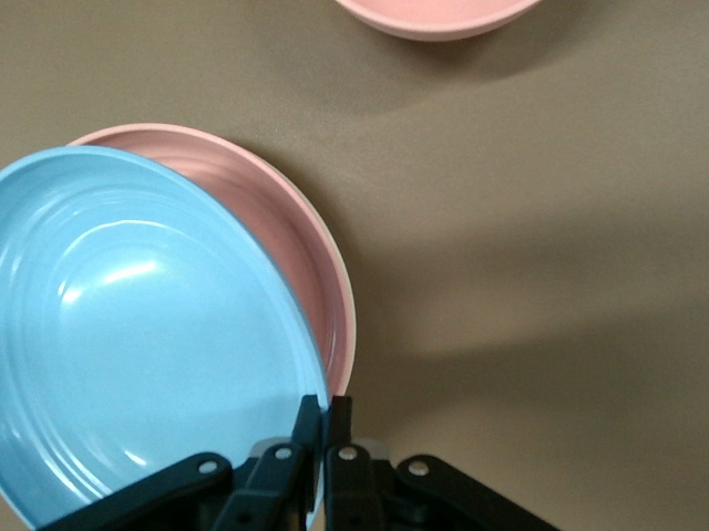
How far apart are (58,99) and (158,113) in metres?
0.067

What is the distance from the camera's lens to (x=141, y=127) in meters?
0.218

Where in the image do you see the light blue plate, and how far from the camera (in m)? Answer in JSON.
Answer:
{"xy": [143, 331], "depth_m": 0.163}

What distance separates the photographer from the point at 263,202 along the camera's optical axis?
221 millimetres

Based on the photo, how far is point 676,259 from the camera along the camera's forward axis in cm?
21.0

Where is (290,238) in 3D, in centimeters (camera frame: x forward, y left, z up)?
(22.5, 3.5, 1.5)

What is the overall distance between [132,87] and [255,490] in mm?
238

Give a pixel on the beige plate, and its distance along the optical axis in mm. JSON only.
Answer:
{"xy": [352, 321], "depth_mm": 217}

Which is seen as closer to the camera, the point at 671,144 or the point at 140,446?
the point at 140,446

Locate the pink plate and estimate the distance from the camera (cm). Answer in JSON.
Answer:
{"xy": [305, 254], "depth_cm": 22.5}

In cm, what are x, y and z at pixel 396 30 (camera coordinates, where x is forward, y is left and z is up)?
(16.9, -1.5, 9.4)

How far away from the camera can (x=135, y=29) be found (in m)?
0.240

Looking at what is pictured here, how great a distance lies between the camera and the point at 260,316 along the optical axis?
0.156m

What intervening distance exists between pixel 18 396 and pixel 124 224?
85mm

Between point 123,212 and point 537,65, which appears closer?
point 123,212

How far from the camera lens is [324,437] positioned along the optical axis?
13.3 cm

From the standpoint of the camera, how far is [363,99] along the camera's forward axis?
0.732ft

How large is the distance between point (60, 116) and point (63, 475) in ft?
0.663

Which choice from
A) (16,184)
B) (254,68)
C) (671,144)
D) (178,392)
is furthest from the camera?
(254,68)

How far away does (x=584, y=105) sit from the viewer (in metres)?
0.208
